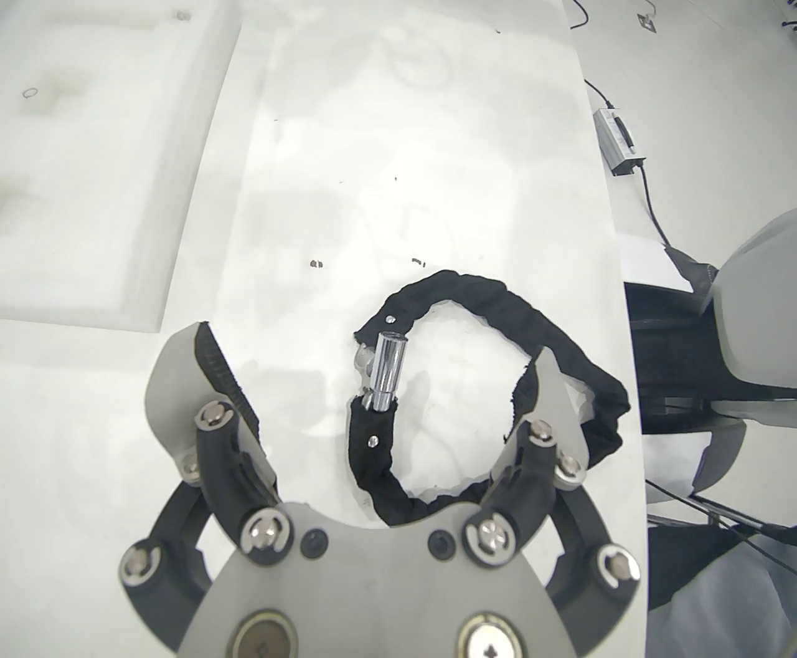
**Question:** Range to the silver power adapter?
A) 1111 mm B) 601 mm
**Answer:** A) 1111 mm

